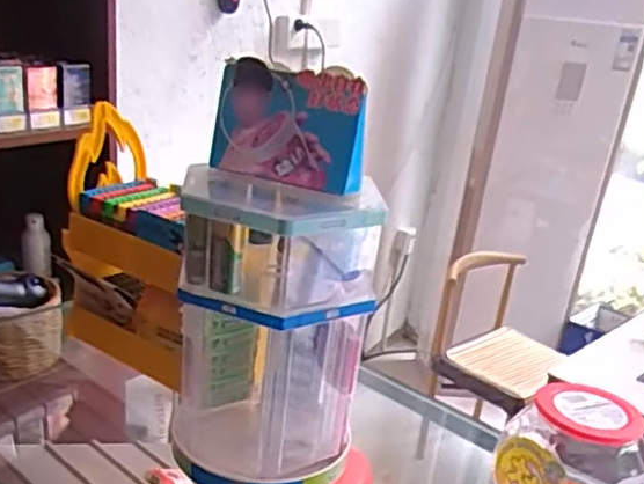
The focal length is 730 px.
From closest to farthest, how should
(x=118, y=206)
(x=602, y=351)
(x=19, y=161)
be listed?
1. (x=118, y=206)
2. (x=19, y=161)
3. (x=602, y=351)

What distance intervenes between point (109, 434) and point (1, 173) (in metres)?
0.574

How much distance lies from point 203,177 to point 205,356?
0.750ft

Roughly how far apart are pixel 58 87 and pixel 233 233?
28.66 inches

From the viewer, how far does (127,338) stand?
3.383ft

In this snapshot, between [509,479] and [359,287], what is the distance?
0.257 metres

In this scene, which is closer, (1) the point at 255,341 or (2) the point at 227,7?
(1) the point at 255,341

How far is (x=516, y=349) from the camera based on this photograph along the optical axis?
2.567 m

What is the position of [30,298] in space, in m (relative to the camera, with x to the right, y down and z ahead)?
(-0.544, 0.105, 1.332)

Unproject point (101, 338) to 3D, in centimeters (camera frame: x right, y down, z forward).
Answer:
(-33.1, 14.5, 107.0)

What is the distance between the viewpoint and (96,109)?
1029 millimetres

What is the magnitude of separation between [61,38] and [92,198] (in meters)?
0.584

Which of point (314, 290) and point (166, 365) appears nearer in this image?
point (314, 290)

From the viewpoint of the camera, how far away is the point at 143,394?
63.83 inches

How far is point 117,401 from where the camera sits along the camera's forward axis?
60.08 inches

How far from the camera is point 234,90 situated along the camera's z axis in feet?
2.414

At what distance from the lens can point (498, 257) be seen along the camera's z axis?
265.1cm

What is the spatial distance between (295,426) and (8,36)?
1.010m

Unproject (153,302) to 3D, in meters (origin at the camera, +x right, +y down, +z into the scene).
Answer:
(-0.231, 0.083, 0.984)

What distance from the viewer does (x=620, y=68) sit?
2.696m

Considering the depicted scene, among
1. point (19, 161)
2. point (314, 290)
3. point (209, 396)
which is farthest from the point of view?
point (19, 161)

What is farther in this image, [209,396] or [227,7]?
[227,7]

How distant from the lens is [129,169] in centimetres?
115.5
